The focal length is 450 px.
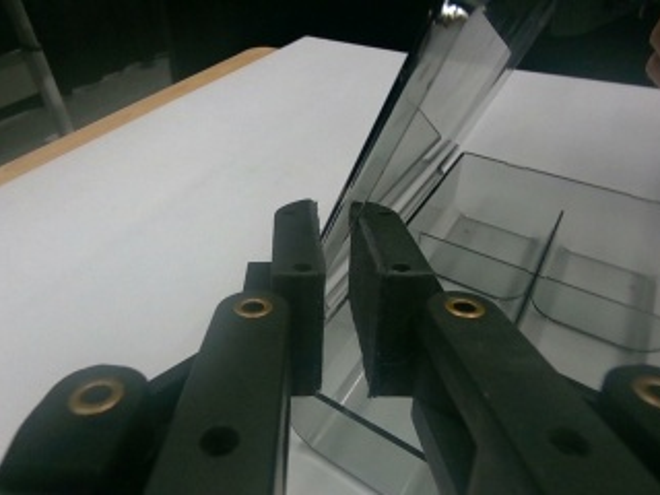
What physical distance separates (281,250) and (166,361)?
150 millimetres

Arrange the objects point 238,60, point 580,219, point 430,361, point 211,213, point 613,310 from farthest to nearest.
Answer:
point 238,60 → point 211,213 → point 580,219 → point 613,310 → point 430,361

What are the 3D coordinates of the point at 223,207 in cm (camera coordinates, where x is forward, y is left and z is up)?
(30.3, 7.3, 2.8)

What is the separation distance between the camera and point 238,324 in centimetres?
6.9

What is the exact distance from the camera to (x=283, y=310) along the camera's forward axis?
0.073 metres

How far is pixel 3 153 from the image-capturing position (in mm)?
1681

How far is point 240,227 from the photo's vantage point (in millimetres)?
286

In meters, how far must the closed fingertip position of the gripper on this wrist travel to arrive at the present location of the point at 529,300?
0.135

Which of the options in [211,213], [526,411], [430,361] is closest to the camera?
[526,411]

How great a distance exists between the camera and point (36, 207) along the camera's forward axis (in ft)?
0.998

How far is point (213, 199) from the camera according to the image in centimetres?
31.2

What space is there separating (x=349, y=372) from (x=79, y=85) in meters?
2.253

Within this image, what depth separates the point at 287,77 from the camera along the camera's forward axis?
0.485m

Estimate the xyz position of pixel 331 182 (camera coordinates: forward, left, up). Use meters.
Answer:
(0.326, 0.000, 0.047)

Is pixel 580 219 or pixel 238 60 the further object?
pixel 238 60

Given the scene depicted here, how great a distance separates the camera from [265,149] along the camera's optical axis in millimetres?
364

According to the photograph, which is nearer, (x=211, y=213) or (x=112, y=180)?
(x=211, y=213)

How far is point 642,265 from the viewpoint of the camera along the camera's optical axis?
247 mm

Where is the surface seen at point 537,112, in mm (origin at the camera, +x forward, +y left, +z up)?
(412, -185, 121)

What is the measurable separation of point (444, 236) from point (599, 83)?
0.314m

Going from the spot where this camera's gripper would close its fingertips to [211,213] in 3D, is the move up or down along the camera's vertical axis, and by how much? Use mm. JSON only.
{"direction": "up", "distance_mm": 25}

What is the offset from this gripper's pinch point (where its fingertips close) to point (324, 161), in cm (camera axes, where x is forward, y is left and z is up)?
(23.6, 0.8, 6.8)

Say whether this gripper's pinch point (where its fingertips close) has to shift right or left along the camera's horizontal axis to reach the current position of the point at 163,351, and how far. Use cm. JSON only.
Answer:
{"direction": "left", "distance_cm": 8.4}

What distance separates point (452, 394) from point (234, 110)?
40.5 centimetres

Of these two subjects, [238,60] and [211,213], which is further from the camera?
[238,60]

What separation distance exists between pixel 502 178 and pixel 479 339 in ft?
0.710

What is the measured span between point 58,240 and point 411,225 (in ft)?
0.722
